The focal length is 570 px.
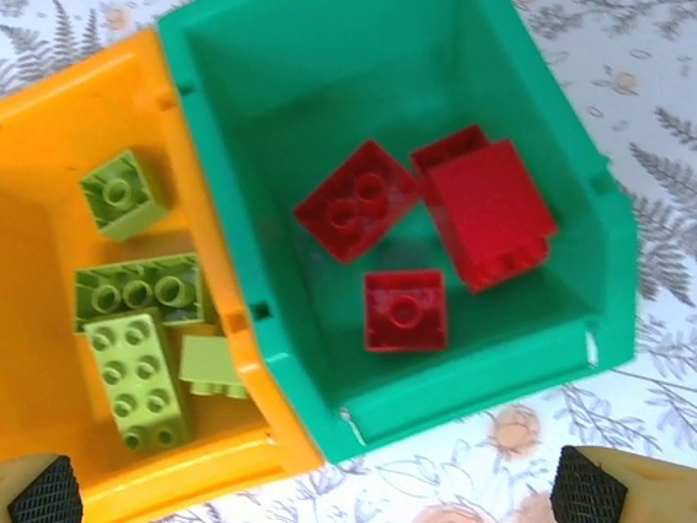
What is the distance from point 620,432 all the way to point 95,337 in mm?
221

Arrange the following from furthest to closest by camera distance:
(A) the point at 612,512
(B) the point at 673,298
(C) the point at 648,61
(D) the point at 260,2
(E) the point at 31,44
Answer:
(E) the point at 31,44
(C) the point at 648,61
(B) the point at 673,298
(D) the point at 260,2
(A) the point at 612,512

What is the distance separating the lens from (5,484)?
75 mm

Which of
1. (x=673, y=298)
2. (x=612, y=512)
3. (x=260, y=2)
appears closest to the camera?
(x=612, y=512)

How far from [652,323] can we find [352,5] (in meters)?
0.182

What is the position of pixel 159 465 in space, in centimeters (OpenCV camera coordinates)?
(-7.4, 8.0, 21.6)

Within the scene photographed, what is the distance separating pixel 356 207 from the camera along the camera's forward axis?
0.246 meters

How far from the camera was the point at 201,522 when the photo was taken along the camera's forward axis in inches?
9.94

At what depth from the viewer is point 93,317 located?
0.259m

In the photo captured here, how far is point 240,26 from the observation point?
0.227 metres

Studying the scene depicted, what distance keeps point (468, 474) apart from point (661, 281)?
0.114 meters

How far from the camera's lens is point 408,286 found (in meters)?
0.237

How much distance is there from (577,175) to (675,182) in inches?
3.89

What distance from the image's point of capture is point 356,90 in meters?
0.278

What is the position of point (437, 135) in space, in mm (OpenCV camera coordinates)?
(41, -59, 267)

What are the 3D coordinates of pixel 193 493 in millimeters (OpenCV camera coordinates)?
(-62, 93, 222)

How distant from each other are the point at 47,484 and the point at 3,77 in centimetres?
31.8

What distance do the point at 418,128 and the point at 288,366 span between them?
0.459 feet

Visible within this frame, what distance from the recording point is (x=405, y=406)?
8.26 inches

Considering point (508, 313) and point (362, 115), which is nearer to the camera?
point (508, 313)

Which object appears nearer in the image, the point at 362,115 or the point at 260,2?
the point at 260,2

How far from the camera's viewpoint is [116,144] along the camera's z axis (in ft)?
0.861

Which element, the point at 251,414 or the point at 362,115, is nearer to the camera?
the point at 251,414
